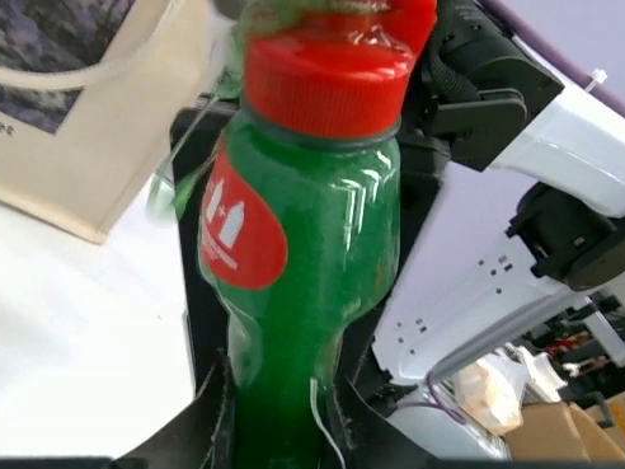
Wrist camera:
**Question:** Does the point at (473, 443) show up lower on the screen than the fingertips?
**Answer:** Yes.

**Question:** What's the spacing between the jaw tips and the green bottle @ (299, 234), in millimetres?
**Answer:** Approx. 72 millimetres.

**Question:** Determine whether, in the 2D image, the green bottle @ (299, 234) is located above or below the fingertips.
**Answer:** Above.

